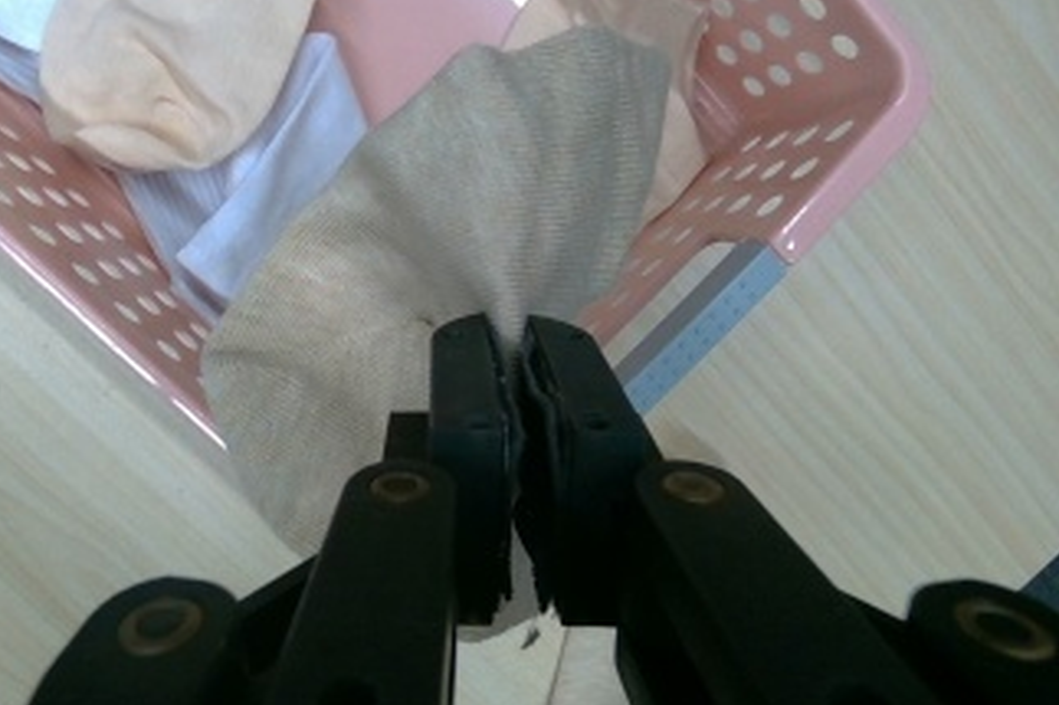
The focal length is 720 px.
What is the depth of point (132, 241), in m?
0.24
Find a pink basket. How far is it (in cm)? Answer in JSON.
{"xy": [811, 67], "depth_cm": 22.2}
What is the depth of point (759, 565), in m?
0.06
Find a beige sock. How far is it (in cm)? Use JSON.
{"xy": [181, 11], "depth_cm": 22.7}
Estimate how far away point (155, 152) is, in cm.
22.8
